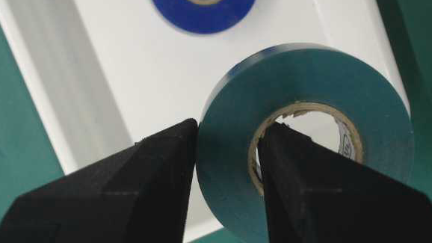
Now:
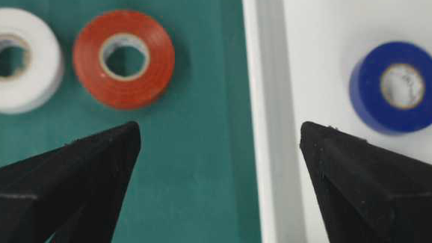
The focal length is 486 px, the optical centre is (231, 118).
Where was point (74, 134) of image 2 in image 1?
out of view
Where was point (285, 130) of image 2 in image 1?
[85, 64]
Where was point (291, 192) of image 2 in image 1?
[112, 131]
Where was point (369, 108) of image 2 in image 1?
[170, 15]
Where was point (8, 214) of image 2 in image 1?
on the gripper
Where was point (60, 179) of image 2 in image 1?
on the gripper
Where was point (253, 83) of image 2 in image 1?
[6, 32]
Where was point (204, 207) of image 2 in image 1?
[19, 175]
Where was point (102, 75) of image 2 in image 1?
out of view
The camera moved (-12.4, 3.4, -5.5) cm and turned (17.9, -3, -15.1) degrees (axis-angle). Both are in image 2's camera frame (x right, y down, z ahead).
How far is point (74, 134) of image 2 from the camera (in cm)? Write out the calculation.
Same point in image 1: out of view, so can't triangulate
Depth by eye ~ 36.5 cm
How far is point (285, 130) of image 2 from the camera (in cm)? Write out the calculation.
Same point in image 1: (85, 64)
Lens distortion: small
Without the rotation = (85, 64) rotated by (-17.9, 3, 15.1) degrees = (111, 182)
Disparity in x = 111 - 285 = -174 px
Pixels from centre = 111 - 231 = -120 px
Depth = (focal length * move right - pixels from centre * move ahead) / disparity = (486 * (-12.4) - (-120) * (-5.5)) / (-174) = (-6026.4 - 660) / (-174) = -6686.4 / (-174) = 38.4 cm
